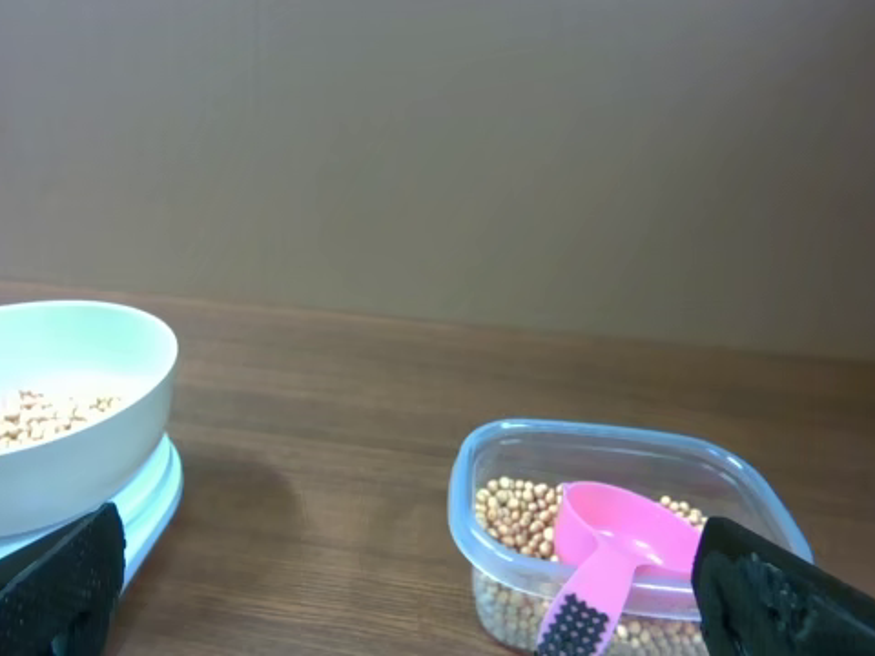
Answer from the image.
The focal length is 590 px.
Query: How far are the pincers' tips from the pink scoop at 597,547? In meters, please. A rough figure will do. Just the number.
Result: 0.19
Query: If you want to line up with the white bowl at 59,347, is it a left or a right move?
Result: left
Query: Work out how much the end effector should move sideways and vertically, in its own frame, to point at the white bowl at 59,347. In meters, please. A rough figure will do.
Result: 0.23 left, then 0.10 down
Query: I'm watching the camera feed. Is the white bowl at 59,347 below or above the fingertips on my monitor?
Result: above
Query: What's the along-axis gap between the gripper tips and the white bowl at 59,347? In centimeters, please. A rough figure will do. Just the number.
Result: 27
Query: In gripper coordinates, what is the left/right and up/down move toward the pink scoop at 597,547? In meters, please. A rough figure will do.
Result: 0.08 right, then 0.12 down
